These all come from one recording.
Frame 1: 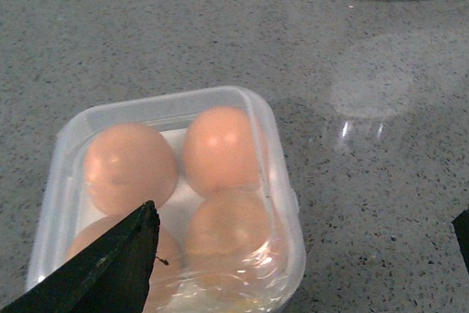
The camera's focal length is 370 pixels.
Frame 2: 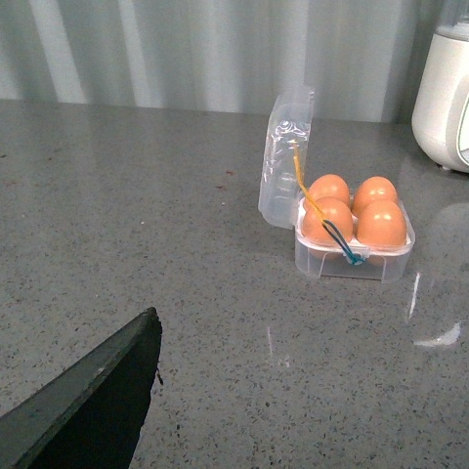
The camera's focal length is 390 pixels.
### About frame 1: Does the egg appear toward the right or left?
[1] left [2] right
1

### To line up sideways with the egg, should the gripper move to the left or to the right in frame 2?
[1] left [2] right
2

